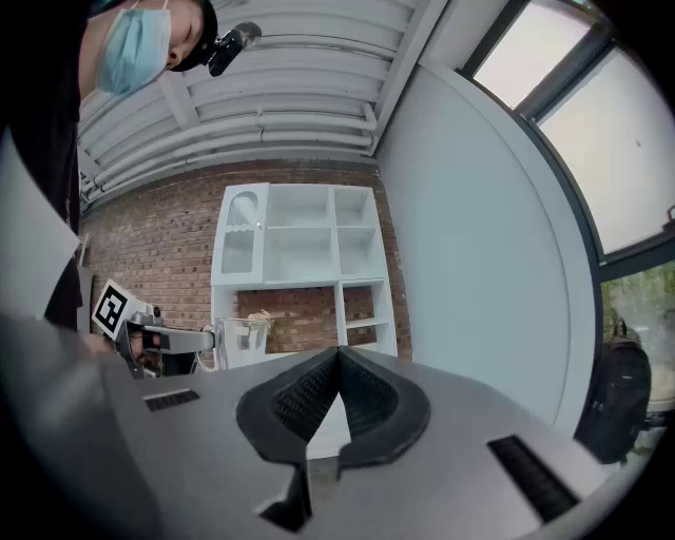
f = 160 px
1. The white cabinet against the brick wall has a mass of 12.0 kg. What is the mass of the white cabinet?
12.0 kg
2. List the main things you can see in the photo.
There is a black-tipped gripper, a white cabinet with shelves, a brick wall, a person in a face mask, a black-and-white square marker, windows and a dark backpack.
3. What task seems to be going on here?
Someone seems to be using a hand-held gripper near a white shelving unit, but the exact task isn't clear.
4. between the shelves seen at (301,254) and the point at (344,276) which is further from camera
The shelves seen at (301,254).
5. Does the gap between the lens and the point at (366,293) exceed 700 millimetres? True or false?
True.
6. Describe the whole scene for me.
A wide, round view looks past a gripper with black fingers towards a white cabinet with open shelves against a brick wall. A person in a light blue face mask and a dark cap leans in at the upper left, near some equipment with a black-and-white marker. Pipes run along the white ceiling, and there are windows and a dark backpack on the right.
